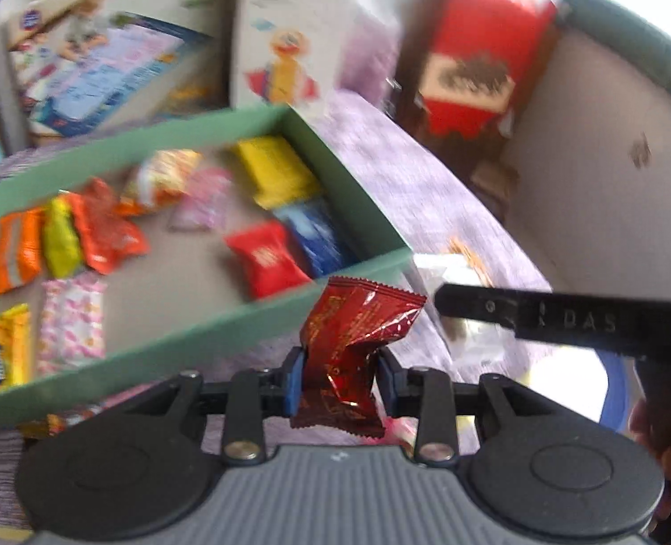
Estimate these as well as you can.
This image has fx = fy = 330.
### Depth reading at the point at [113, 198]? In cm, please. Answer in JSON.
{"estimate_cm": 26}

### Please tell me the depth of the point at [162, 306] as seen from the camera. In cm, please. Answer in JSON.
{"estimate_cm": 23}

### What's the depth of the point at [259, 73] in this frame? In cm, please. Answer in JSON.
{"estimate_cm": 36}

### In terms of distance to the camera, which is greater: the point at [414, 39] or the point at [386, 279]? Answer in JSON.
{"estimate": "point at [414, 39]"}

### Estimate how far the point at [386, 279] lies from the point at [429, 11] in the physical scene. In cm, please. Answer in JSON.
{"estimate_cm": 71}

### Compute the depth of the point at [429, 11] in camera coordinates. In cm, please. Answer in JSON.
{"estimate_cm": 57}

